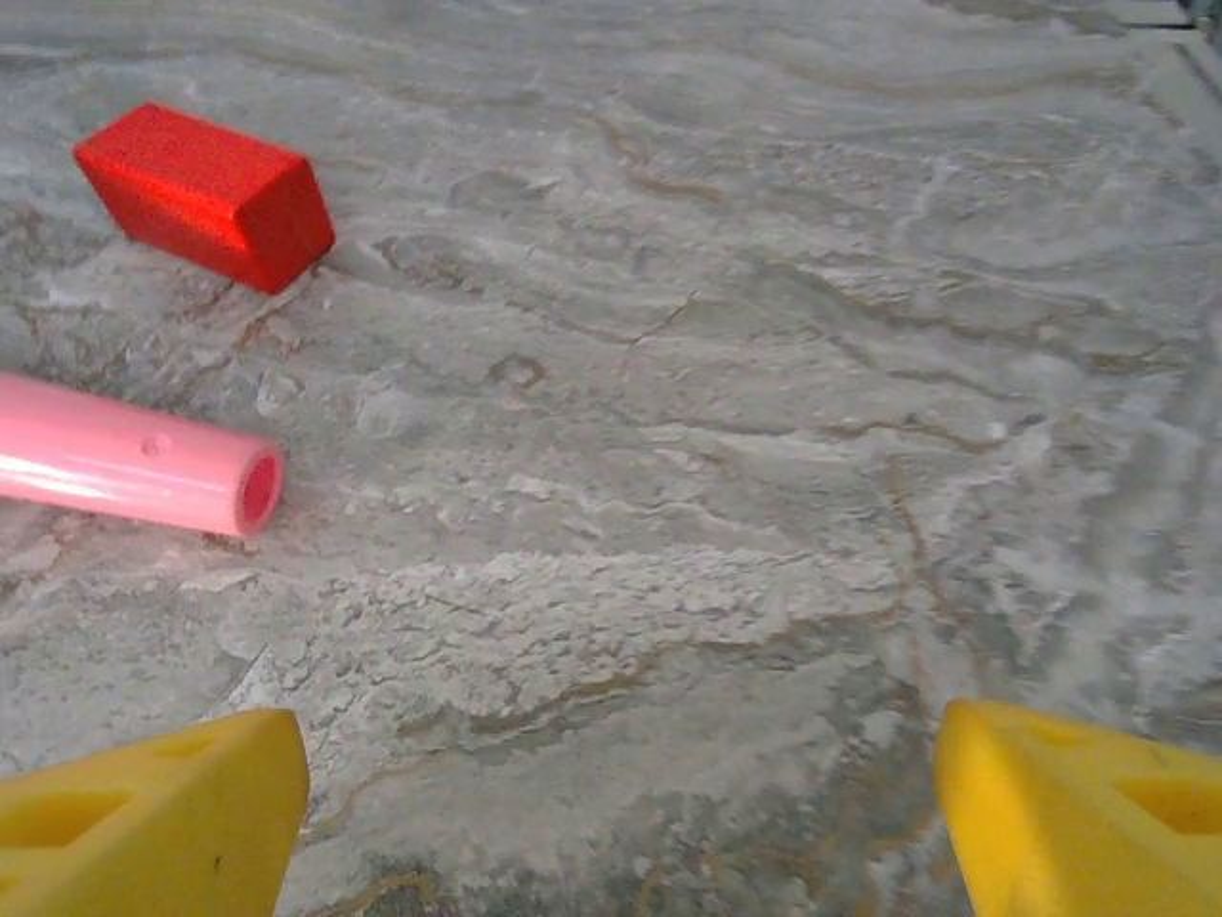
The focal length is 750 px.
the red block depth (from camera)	0.193 meters
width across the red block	0.038 meters
